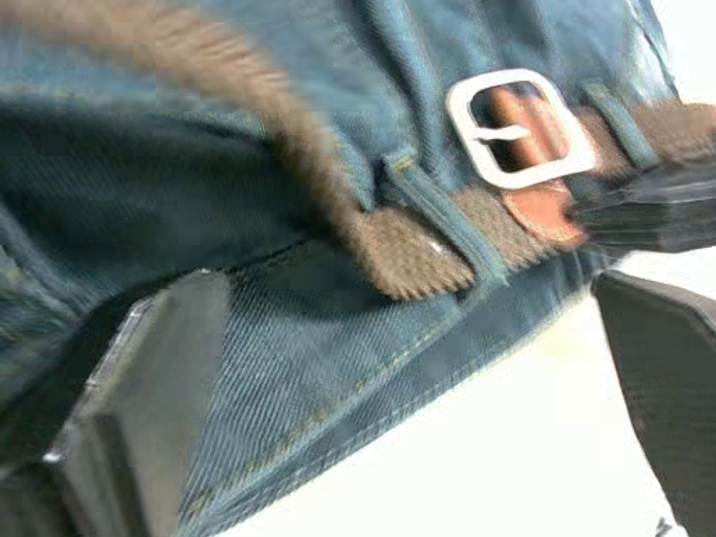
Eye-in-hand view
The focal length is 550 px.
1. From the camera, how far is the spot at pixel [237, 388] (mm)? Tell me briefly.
The camera is 111 mm from the spot at pixel [237, 388].
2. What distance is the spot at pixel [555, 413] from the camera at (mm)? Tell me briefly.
About 210 mm from the camera.
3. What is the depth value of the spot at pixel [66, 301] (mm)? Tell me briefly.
91 mm from the camera.
